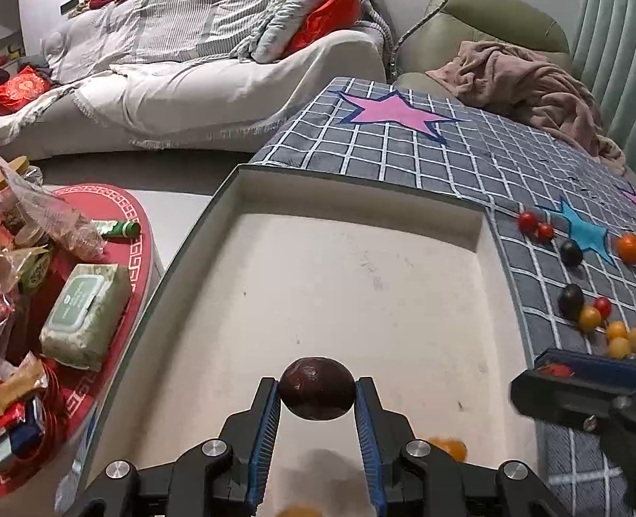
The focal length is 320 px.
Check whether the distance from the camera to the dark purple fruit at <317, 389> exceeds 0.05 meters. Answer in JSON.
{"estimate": true}
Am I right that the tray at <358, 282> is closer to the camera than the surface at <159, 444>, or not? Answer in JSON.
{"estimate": false}
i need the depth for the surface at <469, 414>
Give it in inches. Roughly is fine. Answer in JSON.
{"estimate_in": 6}
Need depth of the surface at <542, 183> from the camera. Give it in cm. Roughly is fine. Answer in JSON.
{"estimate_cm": 37}
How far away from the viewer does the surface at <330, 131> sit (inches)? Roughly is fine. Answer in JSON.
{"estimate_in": 16}
